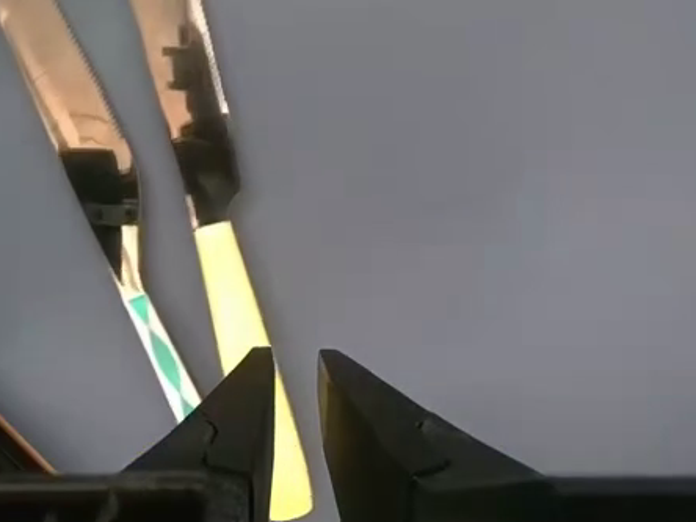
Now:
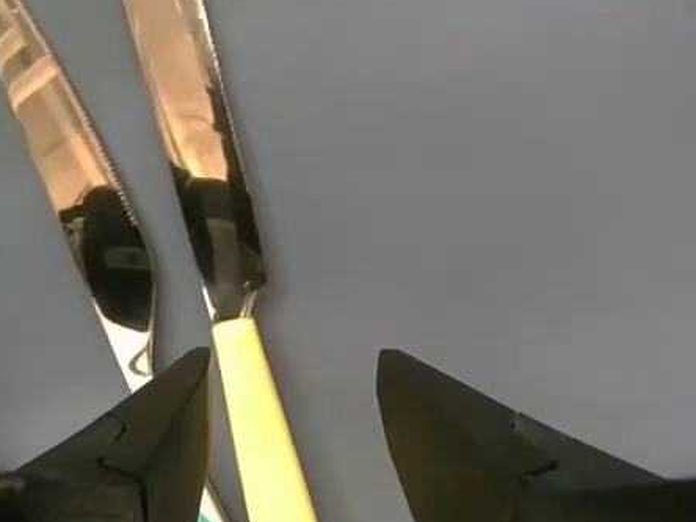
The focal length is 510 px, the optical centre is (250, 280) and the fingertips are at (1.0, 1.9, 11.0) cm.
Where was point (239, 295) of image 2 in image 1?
[218, 204]
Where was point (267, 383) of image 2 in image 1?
[245, 279]
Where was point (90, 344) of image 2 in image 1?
[82, 262]
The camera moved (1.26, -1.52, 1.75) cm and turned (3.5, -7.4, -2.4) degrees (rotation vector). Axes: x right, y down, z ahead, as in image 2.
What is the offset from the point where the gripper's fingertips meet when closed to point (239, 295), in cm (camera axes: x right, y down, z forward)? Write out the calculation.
Match in image 1: (218, 204)
Lens distortion: small
Without the rotation = (218, 204) rotated by (-3.5, 7.4, 2.4) degrees = (286, 236)
Shift in y = 236 − 295 = -59 px
Pixels from centre = 236 − 280 = -44 px
Depth = (focal length × move down − pixels from centre × move ahead) / shift = (510 × (-1.52) − (-44) × 1.75) / (-59) = (-775.2 − (-77)) / (-59) = -698.2 / (-59) = 11.8 cm
Right of the camera = (x − centre x) × depth / focal length = (239 − 250) × 11.8 / 510 = -0.3 cm
Down from the camera = (y − centre y) × depth / focal length = (295 − 280) × 11.8 / 510 = 0.3 cm
Offset = (right, down, depth) − fingertips = (-0.3, 0.3, 11.8) − (1.0, 1.9, 11.0) = (-1.3, -1.6, 0.8) cm
Between the fingers? maybe
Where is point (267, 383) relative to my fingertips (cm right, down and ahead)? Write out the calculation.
Match in image 1: (245, 279)
Lens distortion: small
Without the rotation = (245, 279) rotated by (-3.5, 7.4, 2.4) degrees = (311, 312)
Shift in y = 312 − 383 = -71 px
Pixels from centre = 312 − 280 = 32 px
Depth = (focal length × move down − pixels from centre × move ahead) / shift = (510 × (-1.52) − 32 × 1.75) / (-71) = (-775.2 − 56) / (-71) = -831.2 / (-71) = 11.7 cm
Right of the camera = (x − centre x) × depth / focal length = (267 − 250) × 11.7 / 510 = 0.4 cm
Down from the camera = (y − centre y) × depth / focal length = (383 − 280) × 11.7 / 510 = 2.4 cm
Offset = (right, down, depth) − fingertips = (0.4, 2.4, 11.7) − (1.0, 1.9, 11.0) = (-0.6, 0.5, 0.7) cm
Between the fingers? maybe
